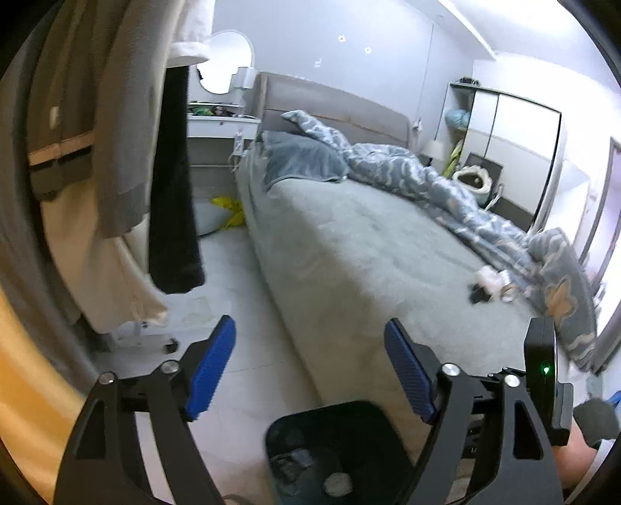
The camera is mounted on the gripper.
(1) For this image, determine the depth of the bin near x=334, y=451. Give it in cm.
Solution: 45.4 centimetres
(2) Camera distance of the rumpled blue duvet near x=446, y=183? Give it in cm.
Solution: 90.9 centimetres
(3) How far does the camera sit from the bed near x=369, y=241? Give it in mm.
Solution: 568 millimetres
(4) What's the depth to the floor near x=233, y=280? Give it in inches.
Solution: 39.7 inches
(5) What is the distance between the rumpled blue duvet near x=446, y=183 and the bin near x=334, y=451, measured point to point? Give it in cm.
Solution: 109.4 centimetres
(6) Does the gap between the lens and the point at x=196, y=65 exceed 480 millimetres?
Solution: yes
